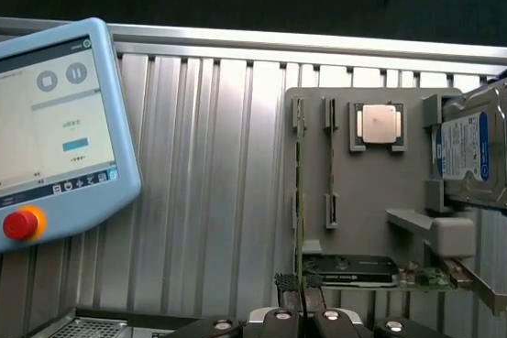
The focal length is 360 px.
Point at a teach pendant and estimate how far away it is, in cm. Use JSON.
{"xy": [53, 125], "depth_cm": 39.3}
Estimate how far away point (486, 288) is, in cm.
30.3
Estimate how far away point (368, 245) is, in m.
0.41
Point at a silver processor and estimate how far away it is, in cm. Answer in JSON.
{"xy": [377, 124], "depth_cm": 40.5}
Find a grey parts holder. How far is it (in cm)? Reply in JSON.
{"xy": [357, 199], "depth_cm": 41.2}
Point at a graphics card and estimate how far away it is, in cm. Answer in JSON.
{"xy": [357, 270], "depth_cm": 34.2}
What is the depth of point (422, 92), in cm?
42.2
